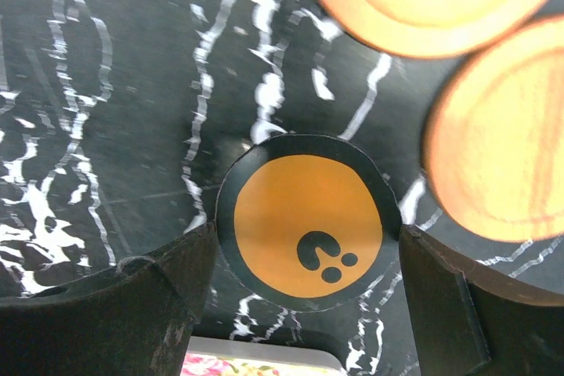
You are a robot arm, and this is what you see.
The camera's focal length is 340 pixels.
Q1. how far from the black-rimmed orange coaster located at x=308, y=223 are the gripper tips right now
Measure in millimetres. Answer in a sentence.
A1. The gap between the jaw tips and the black-rimmed orange coaster is about 4 millimeters.

